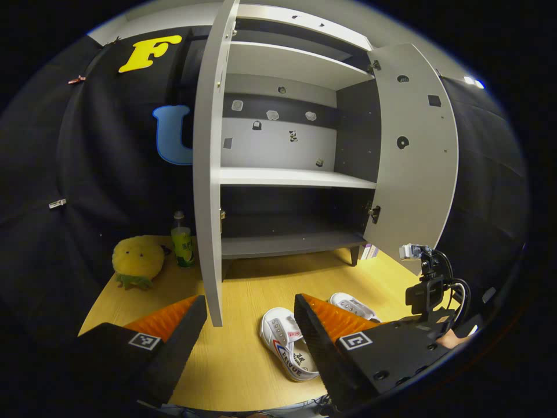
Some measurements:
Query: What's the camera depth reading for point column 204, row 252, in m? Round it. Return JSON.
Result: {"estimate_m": 0.18}
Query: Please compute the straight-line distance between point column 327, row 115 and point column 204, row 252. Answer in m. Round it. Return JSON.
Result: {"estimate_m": 0.73}
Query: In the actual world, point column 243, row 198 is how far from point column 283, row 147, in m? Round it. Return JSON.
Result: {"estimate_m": 0.26}
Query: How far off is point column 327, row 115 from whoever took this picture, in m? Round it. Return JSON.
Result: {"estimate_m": 0.65}
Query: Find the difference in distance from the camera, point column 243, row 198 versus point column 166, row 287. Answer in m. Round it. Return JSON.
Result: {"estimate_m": 0.26}
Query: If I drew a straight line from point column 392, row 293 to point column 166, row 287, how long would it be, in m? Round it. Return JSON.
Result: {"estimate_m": 0.68}
